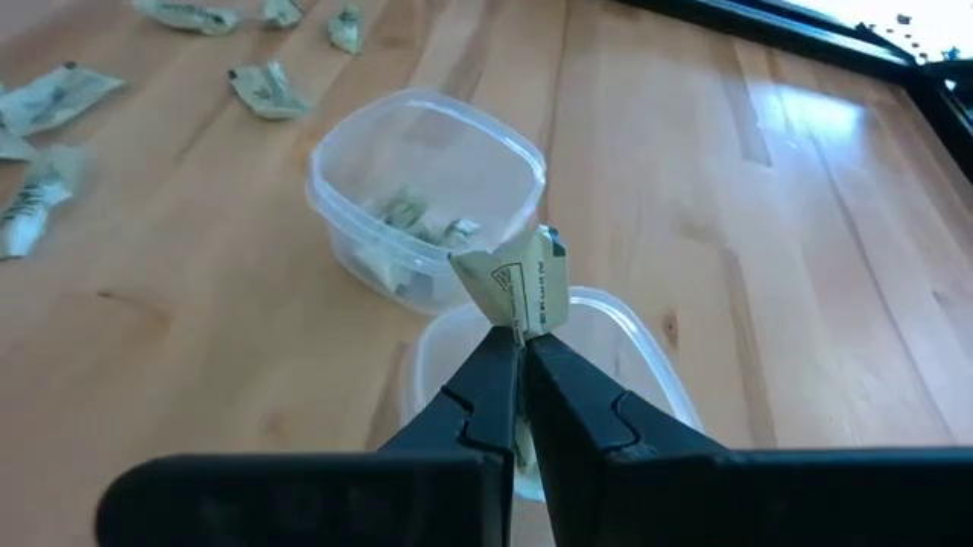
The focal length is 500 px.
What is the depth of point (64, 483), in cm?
15.8
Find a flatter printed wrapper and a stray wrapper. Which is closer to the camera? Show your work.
Flatter printed wrapper: pixel (514, 275), depth ≈ 10.2 cm
Stray wrapper: pixel (262, 84), depth ≈ 29.0 cm
Comparison: 10.2 < 29.0
Closer: flatter printed wrapper
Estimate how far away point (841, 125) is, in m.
0.415
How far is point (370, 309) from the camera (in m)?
0.219
